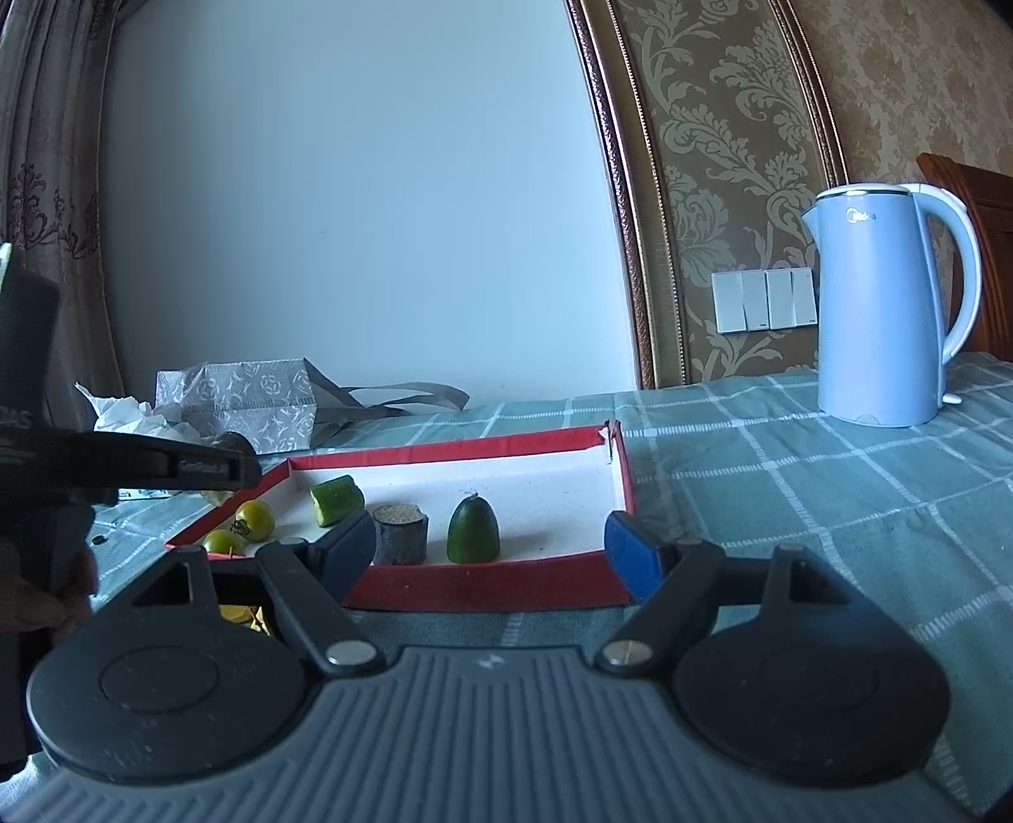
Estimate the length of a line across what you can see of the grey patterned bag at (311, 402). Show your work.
Physical span ≈ 10.1 cm
Opposite edges: (310, 363), (314, 445)
Span in the image = √((314 - 310)² + (445 - 363)²) = 82 px
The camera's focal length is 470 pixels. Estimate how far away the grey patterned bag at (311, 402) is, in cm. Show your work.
Depth = focal length × physical span / span in the image = 470 × 10.1 / 82 = 57.9 cm
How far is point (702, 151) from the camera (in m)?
0.578
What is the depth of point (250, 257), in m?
0.856
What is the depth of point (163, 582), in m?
0.069
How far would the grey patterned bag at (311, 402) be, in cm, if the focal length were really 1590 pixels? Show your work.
Depth = focal length × physical span / span in the image = 1590 × 10.1 / 82 = 195.8 cm
